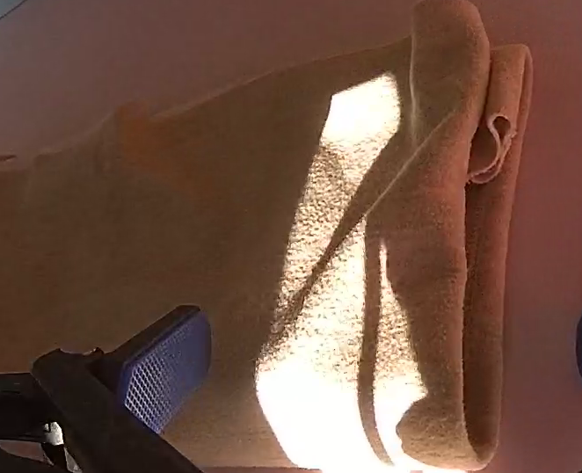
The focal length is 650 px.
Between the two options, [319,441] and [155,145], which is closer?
[319,441]

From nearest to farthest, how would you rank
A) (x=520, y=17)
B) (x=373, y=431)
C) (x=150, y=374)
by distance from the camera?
(x=150, y=374) < (x=373, y=431) < (x=520, y=17)

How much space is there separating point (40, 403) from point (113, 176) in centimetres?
17.9

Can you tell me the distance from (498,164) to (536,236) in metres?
0.022

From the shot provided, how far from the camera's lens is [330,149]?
0.210 metres

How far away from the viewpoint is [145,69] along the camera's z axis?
31.6cm

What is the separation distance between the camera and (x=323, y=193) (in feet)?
0.667

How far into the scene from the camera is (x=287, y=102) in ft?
0.759

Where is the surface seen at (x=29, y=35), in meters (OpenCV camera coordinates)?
(-0.203, -0.145, 0.458)

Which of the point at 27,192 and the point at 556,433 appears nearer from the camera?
the point at 556,433

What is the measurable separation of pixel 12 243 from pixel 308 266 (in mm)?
165

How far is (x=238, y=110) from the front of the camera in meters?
0.244

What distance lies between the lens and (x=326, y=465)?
0.549ft

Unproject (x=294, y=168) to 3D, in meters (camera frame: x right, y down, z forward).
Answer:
(0.001, -0.022, 0.215)

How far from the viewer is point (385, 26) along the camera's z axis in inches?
9.23

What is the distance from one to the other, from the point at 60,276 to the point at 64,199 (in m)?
0.036

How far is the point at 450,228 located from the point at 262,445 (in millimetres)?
80

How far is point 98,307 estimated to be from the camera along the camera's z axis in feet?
0.779

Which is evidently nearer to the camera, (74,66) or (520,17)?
(520,17)

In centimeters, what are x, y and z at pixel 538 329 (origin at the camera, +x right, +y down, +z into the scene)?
(6.0, 2.4, 15.5)

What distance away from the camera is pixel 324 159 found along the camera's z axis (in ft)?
0.686

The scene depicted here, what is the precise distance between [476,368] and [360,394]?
0.096 ft

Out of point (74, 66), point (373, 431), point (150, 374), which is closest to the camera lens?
point (150, 374)
